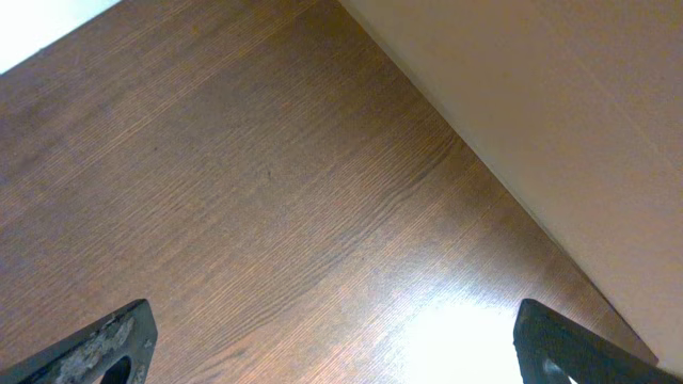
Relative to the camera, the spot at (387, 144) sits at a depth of 445 millimeters.
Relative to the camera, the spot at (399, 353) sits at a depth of 407 millimeters.
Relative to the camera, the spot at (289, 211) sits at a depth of 415 millimeters.
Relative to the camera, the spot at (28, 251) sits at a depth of 372 millimeters.
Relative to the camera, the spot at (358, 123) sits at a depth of 444 millimeters.
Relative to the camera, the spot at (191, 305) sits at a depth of 385 millimeters.
